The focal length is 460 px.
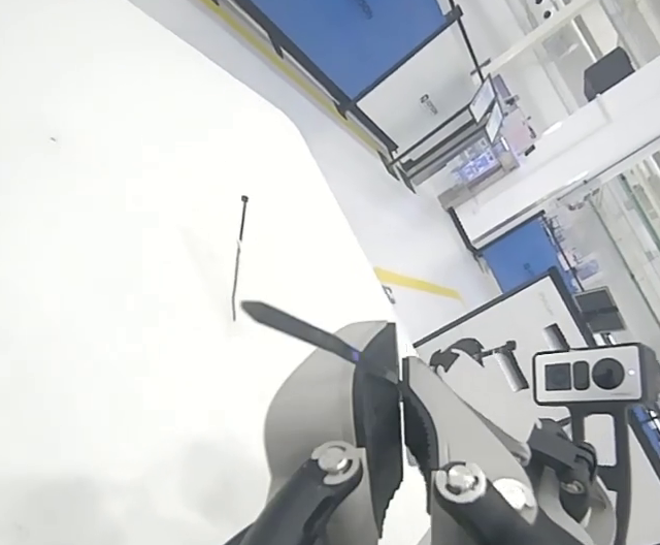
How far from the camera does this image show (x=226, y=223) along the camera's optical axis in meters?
0.425

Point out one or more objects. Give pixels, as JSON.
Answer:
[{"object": "black zip tie", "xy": [237, 257]}]

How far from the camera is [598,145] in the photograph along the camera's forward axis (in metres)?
2.653

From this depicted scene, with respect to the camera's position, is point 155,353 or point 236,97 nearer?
point 155,353

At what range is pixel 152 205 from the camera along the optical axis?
0.358 m

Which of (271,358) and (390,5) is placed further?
(390,5)

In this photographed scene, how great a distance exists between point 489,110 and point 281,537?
317.9 cm

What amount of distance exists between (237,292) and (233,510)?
0.563 ft

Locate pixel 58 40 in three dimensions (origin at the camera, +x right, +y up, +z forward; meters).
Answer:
(-0.180, 0.153, 0.368)

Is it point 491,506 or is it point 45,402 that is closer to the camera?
point 491,506

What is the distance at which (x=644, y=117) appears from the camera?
247.6cm

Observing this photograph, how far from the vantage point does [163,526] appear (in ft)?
0.751

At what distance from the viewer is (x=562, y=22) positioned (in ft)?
11.930

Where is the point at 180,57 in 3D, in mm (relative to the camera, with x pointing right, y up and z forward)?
(-140, 205, 512)

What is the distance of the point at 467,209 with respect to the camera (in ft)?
10.742

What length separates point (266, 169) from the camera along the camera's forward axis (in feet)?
1.784

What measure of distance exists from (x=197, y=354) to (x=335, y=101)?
2553 millimetres

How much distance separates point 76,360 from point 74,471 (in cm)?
5.6
